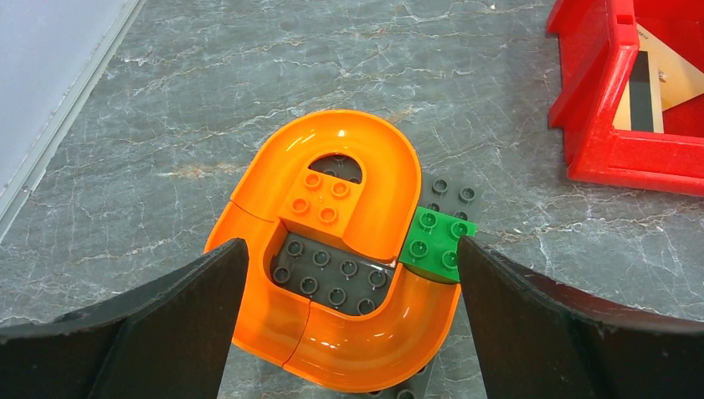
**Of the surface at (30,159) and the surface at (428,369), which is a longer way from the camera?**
the surface at (30,159)

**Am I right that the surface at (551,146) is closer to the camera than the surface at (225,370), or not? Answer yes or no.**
no

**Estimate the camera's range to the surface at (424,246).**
175 millimetres

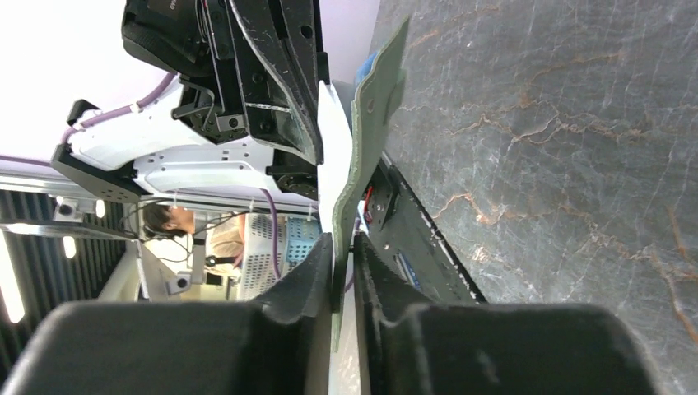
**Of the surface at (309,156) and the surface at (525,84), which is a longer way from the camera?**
the surface at (525,84)

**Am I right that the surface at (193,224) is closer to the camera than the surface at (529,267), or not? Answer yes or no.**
no

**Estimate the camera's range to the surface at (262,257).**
866 millimetres

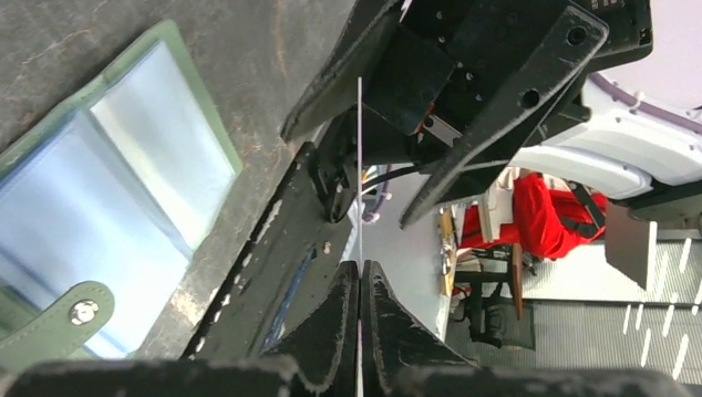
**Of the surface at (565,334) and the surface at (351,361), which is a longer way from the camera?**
the surface at (565,334)

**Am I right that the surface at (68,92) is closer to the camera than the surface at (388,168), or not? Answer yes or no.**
yes

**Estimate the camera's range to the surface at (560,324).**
4191 millimetres

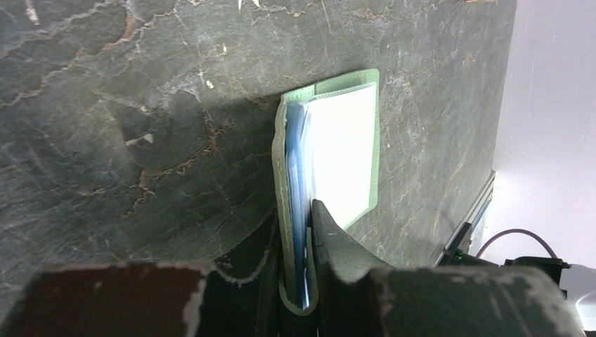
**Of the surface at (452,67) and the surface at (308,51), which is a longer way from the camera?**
the surface at (452,67)

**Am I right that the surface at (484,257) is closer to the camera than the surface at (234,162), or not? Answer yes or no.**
no

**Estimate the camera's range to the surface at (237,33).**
123 millimetres

